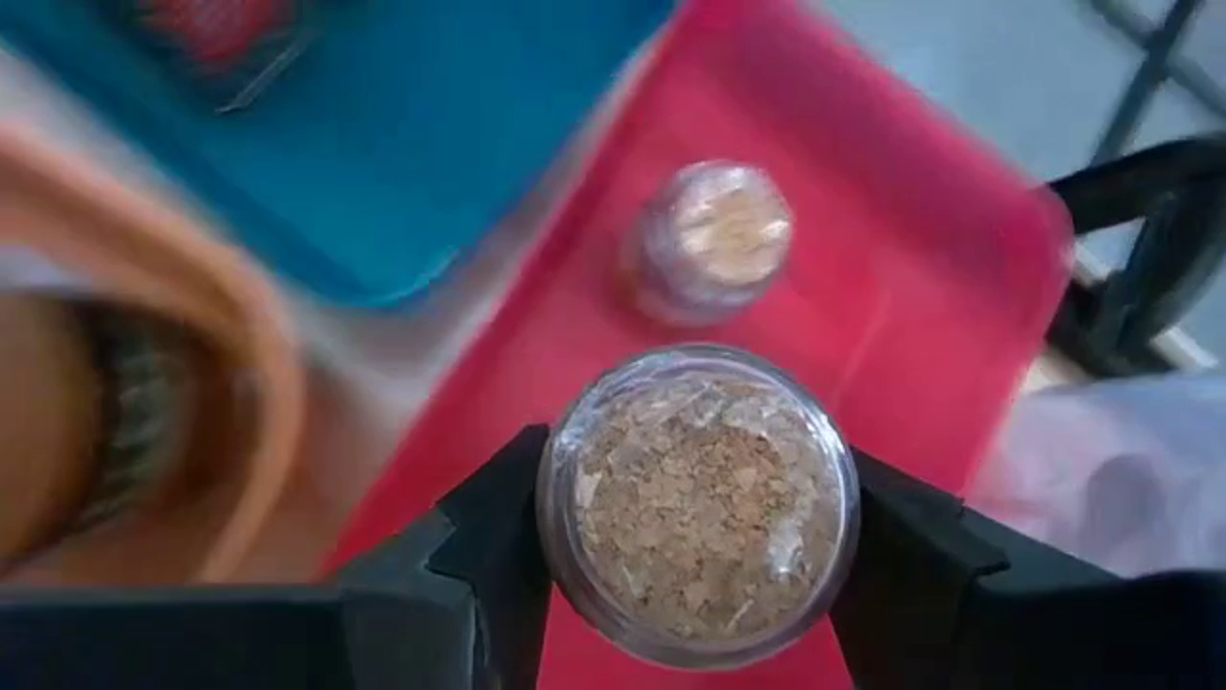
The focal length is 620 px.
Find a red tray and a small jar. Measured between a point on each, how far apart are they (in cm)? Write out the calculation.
Red tray: at (905, 313), depth ≈ 22.7 cm
Small jar: at (700, 489), depth ≈ 7.4 cm
Offset in the image plane ≈ 9.9 cm
Depth offset = 22.7 - 7.4 = 15.3 cm
Straight-line distance = √(offset in the image plane² + depth offset²) = √(9.9² + 15.3²) = 18.2 cm
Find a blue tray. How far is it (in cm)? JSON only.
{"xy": [397, 140], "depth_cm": 19.8}
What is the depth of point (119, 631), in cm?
3.5
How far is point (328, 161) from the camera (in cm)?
19.3
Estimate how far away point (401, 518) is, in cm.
18.9
